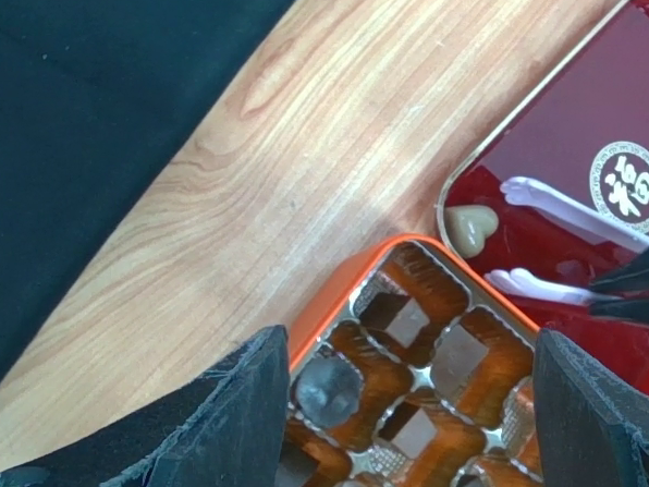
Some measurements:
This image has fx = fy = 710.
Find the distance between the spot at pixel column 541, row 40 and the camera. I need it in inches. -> 15.7 in
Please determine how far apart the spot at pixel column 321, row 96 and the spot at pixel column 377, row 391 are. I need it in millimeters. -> 149 mm
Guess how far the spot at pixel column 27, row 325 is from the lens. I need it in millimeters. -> 298 mm
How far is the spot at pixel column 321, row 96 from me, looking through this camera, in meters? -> 0.357 m
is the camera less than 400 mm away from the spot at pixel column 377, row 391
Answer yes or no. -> yes
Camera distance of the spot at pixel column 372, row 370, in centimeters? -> 30.7 cm
